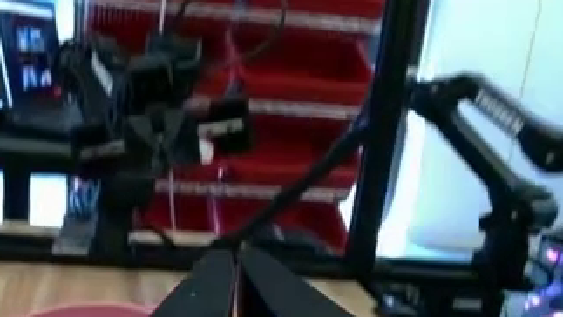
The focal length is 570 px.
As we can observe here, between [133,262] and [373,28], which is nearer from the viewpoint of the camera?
[133,262]

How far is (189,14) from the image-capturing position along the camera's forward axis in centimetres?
148.4

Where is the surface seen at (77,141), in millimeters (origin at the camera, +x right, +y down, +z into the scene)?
(-205, -17, 544)

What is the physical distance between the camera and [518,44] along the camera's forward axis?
224.5cm

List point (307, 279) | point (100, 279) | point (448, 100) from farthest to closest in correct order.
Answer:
point (448, 100) → point (307, 279) → point (100, 279)

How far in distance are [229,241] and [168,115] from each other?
288 millimetres

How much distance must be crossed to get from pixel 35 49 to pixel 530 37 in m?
1.842

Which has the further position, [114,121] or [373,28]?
[373,28]

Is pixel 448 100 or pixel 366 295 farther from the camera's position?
pixel 448 100

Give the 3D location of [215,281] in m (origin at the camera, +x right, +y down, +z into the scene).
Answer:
(-0.011, 0.019, 0.087)

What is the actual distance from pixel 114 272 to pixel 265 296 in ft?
2.193

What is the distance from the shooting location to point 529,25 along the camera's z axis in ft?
7.352

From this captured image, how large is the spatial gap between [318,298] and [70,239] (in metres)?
0.709

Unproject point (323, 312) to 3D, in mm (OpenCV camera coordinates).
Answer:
(5, 21, 78)

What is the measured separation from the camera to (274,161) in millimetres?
1621

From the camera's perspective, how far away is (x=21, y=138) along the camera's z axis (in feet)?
2.945

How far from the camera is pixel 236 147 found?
57.6cm

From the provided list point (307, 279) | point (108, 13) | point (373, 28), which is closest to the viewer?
point (307, 279)

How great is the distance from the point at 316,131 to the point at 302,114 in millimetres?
86

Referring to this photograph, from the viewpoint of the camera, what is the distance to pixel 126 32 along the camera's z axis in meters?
1.436

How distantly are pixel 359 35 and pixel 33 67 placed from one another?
3.024 feet

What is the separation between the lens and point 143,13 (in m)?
1.422

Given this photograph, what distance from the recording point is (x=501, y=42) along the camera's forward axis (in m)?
2.233
